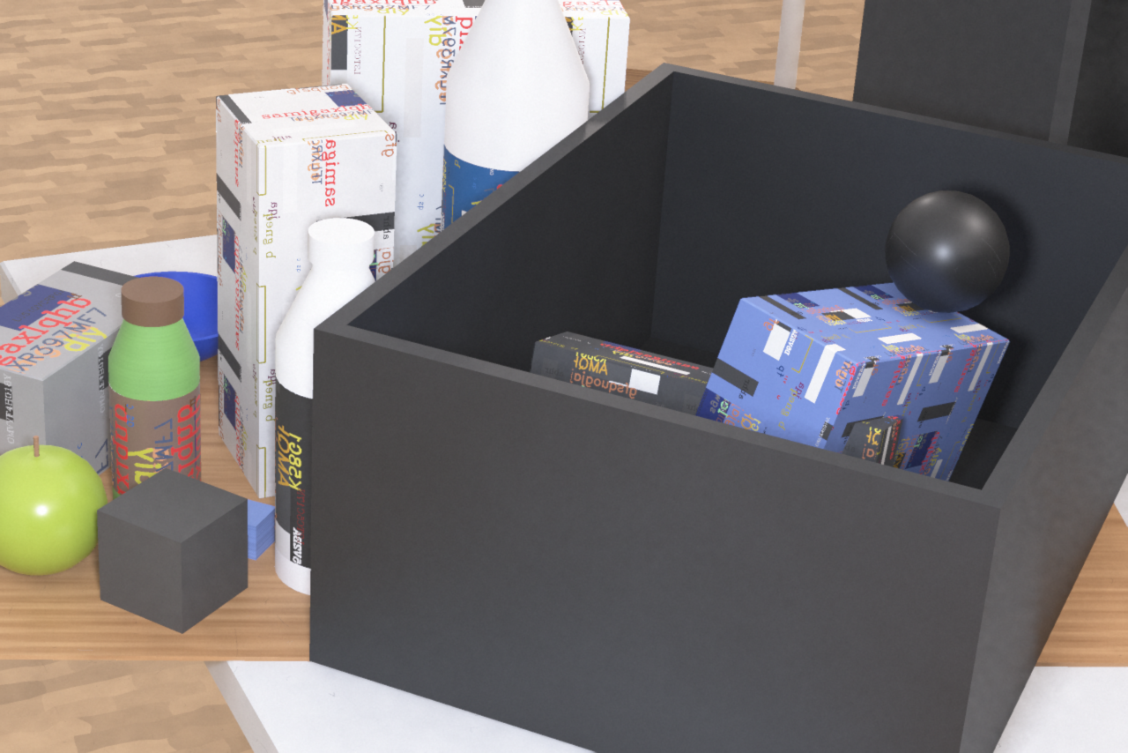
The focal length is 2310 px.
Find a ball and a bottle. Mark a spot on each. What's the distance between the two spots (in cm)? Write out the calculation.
Ball: pixel (946, 251), depth: about 113.2 cm
Bottle: pixel (153, 386), depth: about 111.6 cm
Gap across the image: about 39.2 cm
Depth gap = 113.2 - 111.6 = 1.6 cm
Straight-line distance = sqrt(gap across the image^2 + depth gap^2) = sqrt(39.2^2 + 1.6^2) = 39.2 cm
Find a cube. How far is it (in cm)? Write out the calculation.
Pixel: (173, 549)
Edge pixels: (172, 470), (172, 629)
Span in pixels = 629 - 470 = 159 px
Physical span: about 7.8 cm
Depth = focal length * physical span / span in pixels = 2310 * 7.8 / 159 = 113.3 cm
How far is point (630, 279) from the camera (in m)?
1.315
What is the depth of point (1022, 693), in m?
1.075
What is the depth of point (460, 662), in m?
1.022
